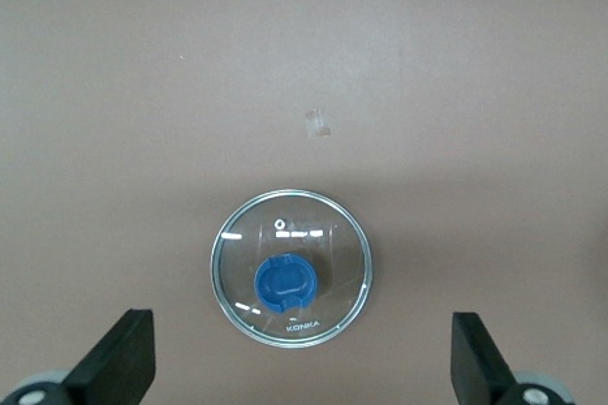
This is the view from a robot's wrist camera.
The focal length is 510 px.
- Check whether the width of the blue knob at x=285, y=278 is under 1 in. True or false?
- false
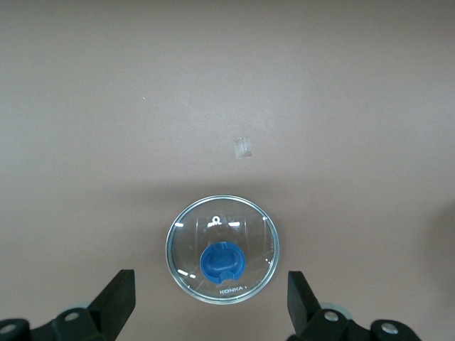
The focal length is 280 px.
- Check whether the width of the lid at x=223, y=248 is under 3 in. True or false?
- false
